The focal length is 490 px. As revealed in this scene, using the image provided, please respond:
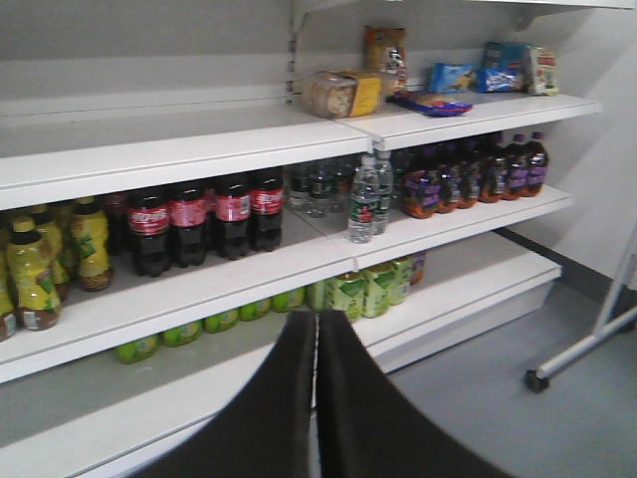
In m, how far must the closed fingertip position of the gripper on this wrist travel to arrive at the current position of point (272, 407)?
0.046

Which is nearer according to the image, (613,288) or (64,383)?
(64,383)

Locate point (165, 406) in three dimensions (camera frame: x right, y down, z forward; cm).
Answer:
(-31.5, 38.5, 104.3)

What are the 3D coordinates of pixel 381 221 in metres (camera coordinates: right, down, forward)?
(0.166, -0.006, 1.248)

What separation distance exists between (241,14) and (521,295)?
123.0cm

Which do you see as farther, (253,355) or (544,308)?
(544,308)

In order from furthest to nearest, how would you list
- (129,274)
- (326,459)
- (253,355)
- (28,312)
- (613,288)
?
(613,288) → (253,355) → (129,274) → (28,312) → (326,459)

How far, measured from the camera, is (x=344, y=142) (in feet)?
3.313

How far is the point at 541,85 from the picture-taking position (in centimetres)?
155.0

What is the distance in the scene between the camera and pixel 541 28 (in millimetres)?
1746

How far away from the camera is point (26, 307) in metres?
0.841

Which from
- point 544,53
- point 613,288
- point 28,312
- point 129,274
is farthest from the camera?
point 544,53

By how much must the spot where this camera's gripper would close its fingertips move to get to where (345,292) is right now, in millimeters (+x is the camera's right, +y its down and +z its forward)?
(77, 147, 1148)

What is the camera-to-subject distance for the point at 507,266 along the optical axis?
1683mm

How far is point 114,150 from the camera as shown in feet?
2.834

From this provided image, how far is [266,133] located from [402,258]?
558mm

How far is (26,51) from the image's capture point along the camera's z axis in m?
0.931

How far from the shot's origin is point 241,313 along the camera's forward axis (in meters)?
1.293

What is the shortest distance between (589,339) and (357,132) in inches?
40.58

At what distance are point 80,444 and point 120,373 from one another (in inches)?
7.37

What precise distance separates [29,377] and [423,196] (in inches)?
40.84

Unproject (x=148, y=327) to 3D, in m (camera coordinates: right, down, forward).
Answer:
(-0.307, 0.190, 0.912)

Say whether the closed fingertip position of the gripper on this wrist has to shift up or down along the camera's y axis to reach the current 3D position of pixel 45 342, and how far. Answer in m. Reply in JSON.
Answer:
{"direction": "down", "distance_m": 0.170}

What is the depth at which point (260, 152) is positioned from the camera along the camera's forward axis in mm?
904

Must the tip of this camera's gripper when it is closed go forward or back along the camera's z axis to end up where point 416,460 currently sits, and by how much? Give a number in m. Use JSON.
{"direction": "back", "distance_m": 0.059}

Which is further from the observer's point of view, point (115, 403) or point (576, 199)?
point (576, 199)

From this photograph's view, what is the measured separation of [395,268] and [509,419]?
496 millimetres
